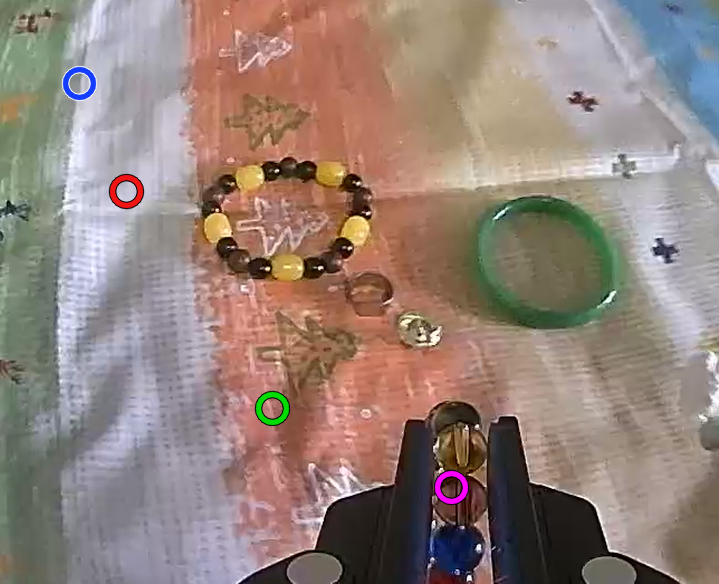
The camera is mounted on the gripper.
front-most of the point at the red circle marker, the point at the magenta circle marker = The point at the magenta circle marker.
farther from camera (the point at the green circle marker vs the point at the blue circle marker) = The point at the blue circle marker.
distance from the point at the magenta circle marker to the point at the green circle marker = 156 millimeters.
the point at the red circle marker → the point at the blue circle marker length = 90 millimeters.
